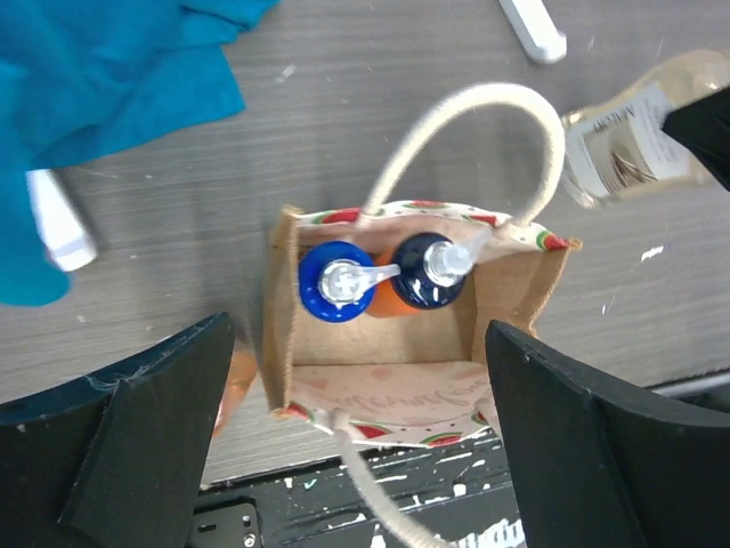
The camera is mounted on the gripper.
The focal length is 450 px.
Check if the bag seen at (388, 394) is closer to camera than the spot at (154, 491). No.
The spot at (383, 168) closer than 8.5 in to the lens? No.
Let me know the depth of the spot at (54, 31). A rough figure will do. 26 cm.
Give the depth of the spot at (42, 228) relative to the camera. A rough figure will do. 36 cm.
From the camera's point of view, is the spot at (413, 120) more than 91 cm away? No.
